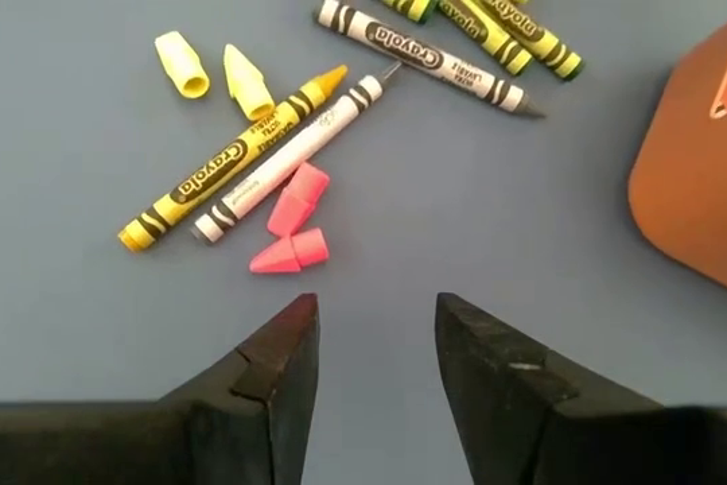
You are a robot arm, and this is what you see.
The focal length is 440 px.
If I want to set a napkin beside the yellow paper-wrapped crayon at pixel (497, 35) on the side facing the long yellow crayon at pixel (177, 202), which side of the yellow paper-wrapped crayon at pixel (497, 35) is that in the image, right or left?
Left
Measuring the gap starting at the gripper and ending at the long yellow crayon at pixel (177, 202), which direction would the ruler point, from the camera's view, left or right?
Left
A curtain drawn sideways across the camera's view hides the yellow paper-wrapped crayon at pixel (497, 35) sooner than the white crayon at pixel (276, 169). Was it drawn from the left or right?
Right
